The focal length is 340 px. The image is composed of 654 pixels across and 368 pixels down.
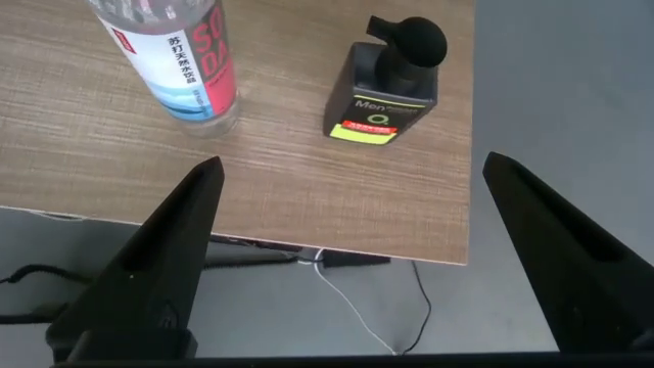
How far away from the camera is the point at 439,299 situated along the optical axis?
111.6 cm

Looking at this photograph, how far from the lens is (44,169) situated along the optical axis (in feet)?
0.854

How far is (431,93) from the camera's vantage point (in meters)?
0.229

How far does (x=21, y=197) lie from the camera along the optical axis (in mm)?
254

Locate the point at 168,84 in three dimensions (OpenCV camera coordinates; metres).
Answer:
(-0.087, -0.054, 0.183)

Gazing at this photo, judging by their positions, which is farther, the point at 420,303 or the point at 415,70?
the point at 420,303

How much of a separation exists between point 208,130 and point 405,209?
18.4cm

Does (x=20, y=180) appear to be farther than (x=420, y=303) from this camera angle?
No

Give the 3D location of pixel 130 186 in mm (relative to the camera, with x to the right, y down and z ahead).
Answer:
(-160, 3, 270)

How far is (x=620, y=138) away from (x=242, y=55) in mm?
1678

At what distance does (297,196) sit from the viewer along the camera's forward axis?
0.294 metres

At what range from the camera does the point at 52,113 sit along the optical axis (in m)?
0.268

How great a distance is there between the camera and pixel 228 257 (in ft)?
3.250

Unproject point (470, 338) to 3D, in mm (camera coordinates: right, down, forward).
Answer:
(483, 525, 1118)

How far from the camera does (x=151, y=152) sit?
0.911ft

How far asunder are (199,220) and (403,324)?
1107 millimetres

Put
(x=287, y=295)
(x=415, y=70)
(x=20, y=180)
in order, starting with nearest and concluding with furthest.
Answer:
(x=415, y=70) < (x=20, y=180) < (x=287, y=295)

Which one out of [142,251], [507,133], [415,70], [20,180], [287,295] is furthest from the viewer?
[507,133]

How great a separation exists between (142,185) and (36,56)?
13.8 centimetres

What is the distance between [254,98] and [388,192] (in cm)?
15.0

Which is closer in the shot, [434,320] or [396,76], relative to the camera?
[396,76]

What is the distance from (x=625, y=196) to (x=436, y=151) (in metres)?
1.498

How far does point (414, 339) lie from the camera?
1.077 m
